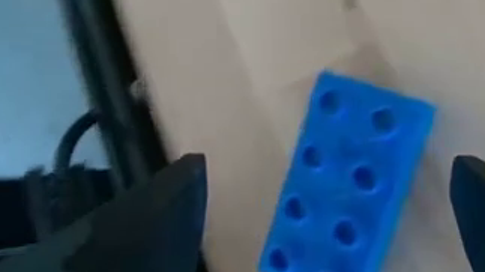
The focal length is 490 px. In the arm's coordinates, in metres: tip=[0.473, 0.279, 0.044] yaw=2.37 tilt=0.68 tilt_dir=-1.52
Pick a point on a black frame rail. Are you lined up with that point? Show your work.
Black frame rail: pixel (86, 2)
Where the gripper would land if lowered vertically: (375, 168)
Offset right in the image ~ -0.140 m
Offset up in the image ~ 0.068 m
Image right, in the arm's axes = (cos(yaw), sin(yaw)) = (cos(2.37), sin(2.37)) = (-0.717, 0.697)
Image up, in the arm's axes = (-sin(yaw), cos(yaw)) = (-0.697, -0.717)
Move = offset right * image right + offset up * image up = -0.140 * (-0.717, 0.697) + 0.068 * (-0.697, -0.717) = (0.053, -0.146) m
Target = tip + move = (0.473, 0.279) + (0.053, -0.146) = (0.526, 0.133) m
Length of the move = sqrt(0.053**2 + (-0.146)**2) = 0.155 m
Lined up (within 0.02 m)? 0.155 >= 0.02, so no
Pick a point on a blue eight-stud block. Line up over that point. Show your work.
Blue eight-stud block: pixel (344, 196)
Where the gripper would land if lowered vertically: (375, 168)
Offset right in the image ~ -0.008 m
Offset up in the image ~ -0.008 m
Image right, in the arm's axes = (cos(yaw), sin(yaw)) = (cos(2.37), sin(2.37)) = (-0.717, 0.697)
Image up, in the arm's axes = (-sin(yaw), cos(yaw)) = (-0.697, -0.717)
Move = offset right * image right + offset up * image up = -0.008 * (-0.717, 0.697) + (-0.008) * (-0.697, -0.717) = (0.011, 0.000) m
Target = tip + move = (0.473, 0.279) + (0.011, 0.000) = (0.484, 0.279) m
Length of the move = sqrt(0.011**2 + 0.000**2) = 0.011 m
Lined up to begin with (within 0.02 m)? 0.011 < 0.02, so yes
